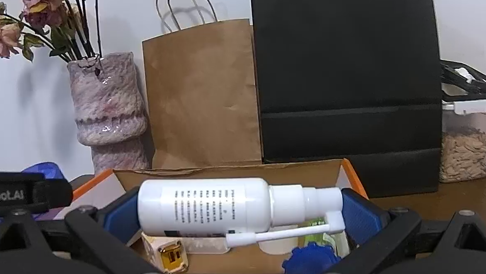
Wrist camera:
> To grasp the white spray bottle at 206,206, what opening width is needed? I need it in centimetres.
3 centimetres
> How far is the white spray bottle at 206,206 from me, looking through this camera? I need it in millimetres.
121 millimetres
